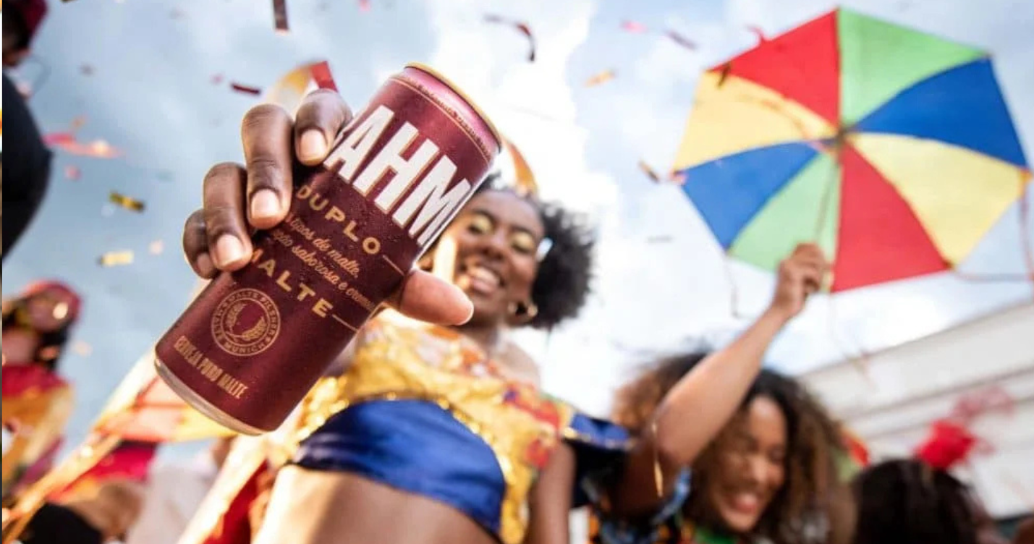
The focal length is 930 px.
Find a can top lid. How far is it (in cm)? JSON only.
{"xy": [462, 95], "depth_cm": 38.7}
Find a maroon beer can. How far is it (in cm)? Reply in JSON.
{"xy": [329, 253], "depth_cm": 35.2}
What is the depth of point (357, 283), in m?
0.357
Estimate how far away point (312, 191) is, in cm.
35.8
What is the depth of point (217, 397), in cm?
35.0
